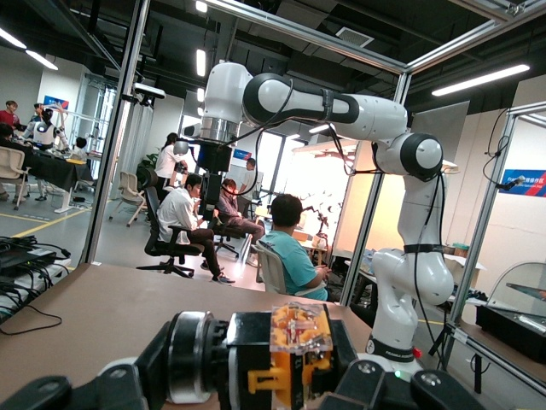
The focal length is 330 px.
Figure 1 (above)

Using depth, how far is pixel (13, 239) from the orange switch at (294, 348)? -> 145.7cm.
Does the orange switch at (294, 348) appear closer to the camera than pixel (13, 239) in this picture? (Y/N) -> Y.
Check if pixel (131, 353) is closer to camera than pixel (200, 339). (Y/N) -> N.
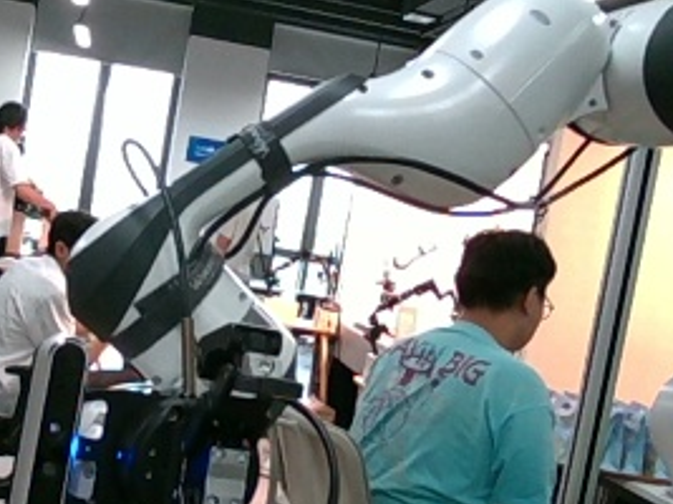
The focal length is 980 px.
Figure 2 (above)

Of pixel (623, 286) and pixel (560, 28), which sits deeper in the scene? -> Pixel (623, 286).
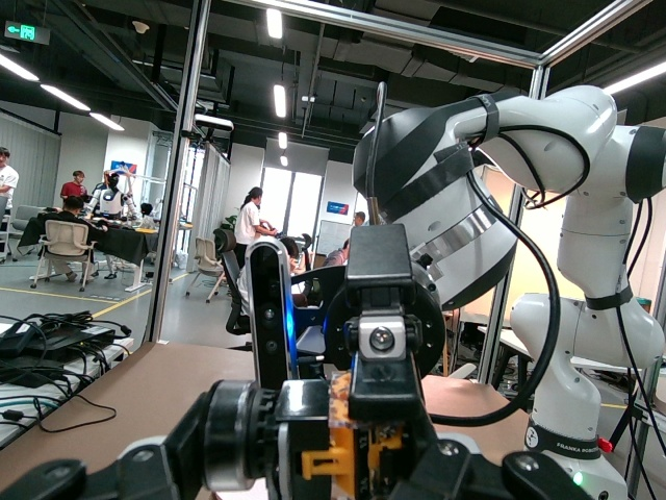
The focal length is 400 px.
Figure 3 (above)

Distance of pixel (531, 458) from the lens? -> 9.8cm.
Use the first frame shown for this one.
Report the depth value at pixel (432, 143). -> 82.1cm.
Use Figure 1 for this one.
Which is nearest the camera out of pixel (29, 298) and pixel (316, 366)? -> Pixel (316, 366).
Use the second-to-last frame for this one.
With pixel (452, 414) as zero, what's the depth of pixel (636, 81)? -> -127.1cm.
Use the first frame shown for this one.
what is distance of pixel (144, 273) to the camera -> 142.5cm.
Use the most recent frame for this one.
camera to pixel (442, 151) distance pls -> 36.6cm.
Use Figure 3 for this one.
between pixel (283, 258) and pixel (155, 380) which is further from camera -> Pixel (155, 380).
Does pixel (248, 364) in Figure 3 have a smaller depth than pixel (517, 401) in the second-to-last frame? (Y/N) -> Y.
